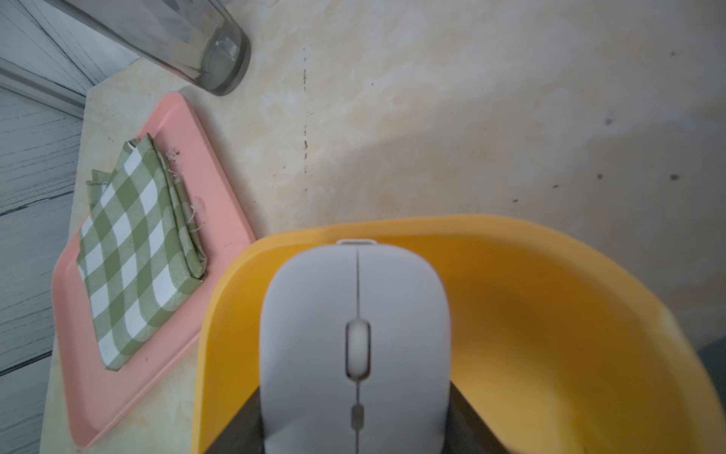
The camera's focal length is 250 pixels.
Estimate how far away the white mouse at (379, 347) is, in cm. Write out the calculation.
Actual span: about 5.4 cm
Edges: (259, 347), (450, 347)
Span in the image = 450 - 259 = 191 px
Distance = focal length * actual span / span in the image = 250 * 5.4 / 191 = 7.1 cm
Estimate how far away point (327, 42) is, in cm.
19.0
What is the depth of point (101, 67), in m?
0.335
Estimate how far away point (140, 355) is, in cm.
24.1
